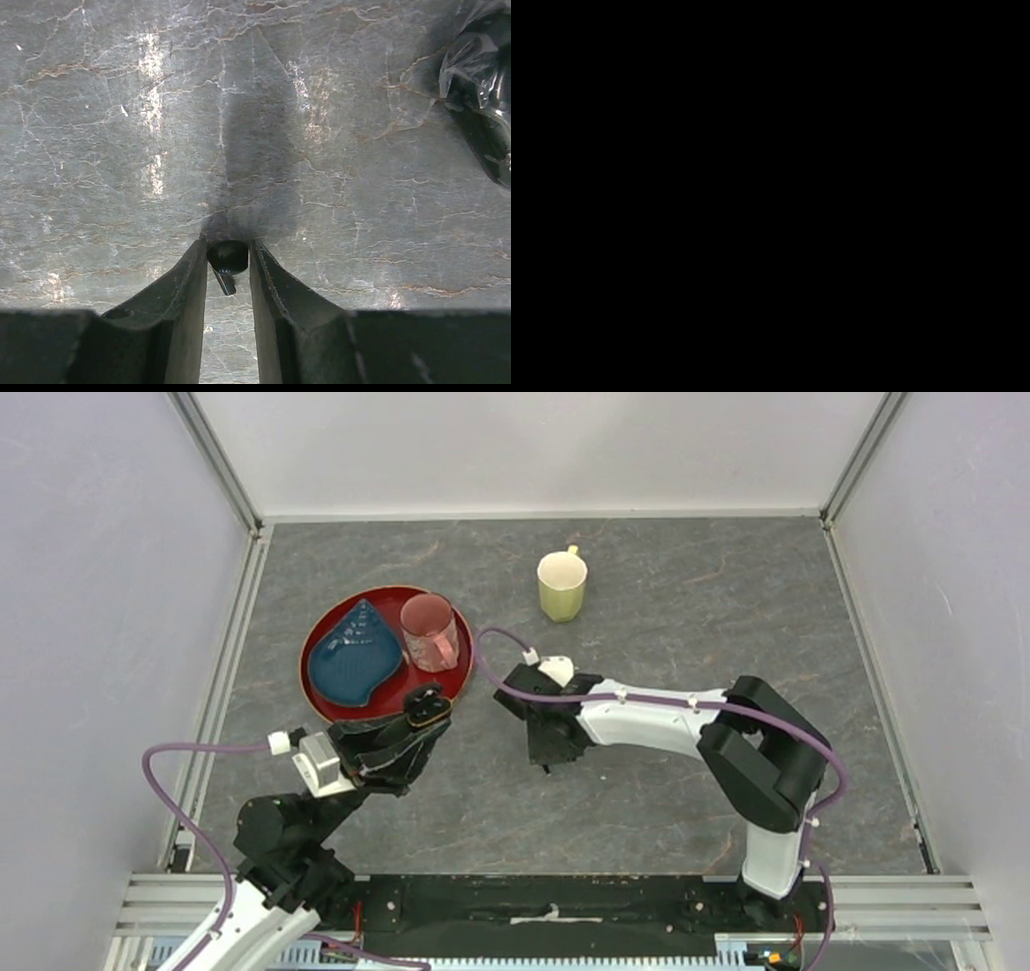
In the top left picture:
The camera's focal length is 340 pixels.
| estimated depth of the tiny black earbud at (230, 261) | 5.8 in |
